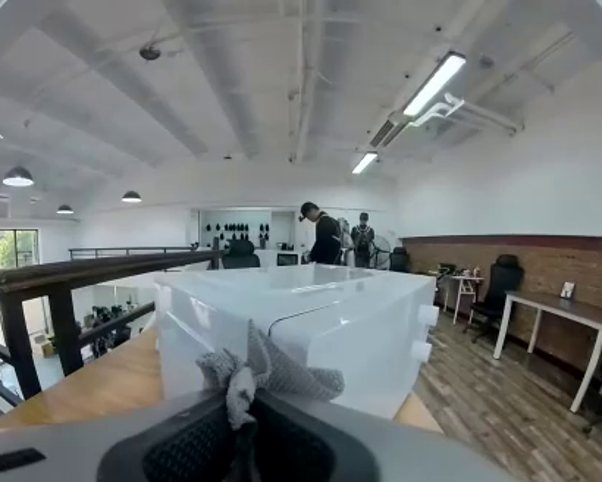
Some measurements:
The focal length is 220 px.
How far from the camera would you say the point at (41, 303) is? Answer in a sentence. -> The camera's distance to the point at (41, 303) comes out to 8.4 feet.
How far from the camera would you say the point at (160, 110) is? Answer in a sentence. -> The camera's distance to the point at (160, 110) comes out to 12.3 feet.
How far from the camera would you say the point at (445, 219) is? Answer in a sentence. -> The camera's distance to the point at (445, 219) comes out to 14.0 feet.
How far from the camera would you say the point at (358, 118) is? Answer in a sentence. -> The camera's distance to the point at (358, 118) comes out to 13.8 feet.
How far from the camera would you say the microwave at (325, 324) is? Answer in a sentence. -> The camera's distance to the microwave at (325, 324) comes out to 0.4 feet.
